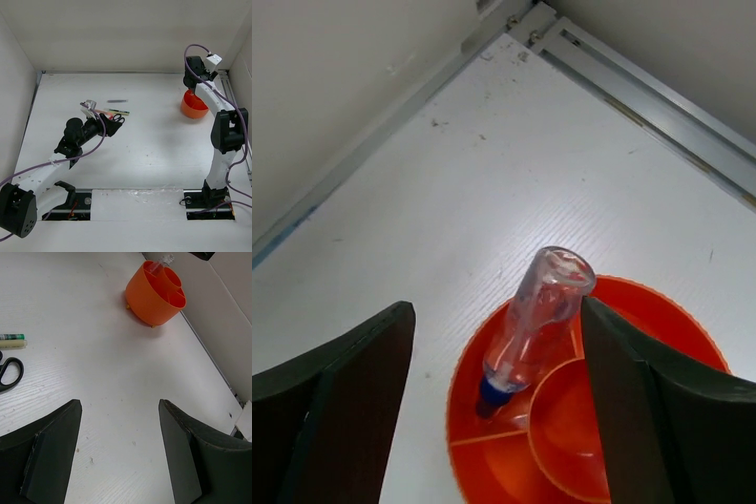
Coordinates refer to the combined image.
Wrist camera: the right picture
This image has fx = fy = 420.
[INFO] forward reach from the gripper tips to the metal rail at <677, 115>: 25.5 centimetres
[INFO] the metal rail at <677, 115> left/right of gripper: Right
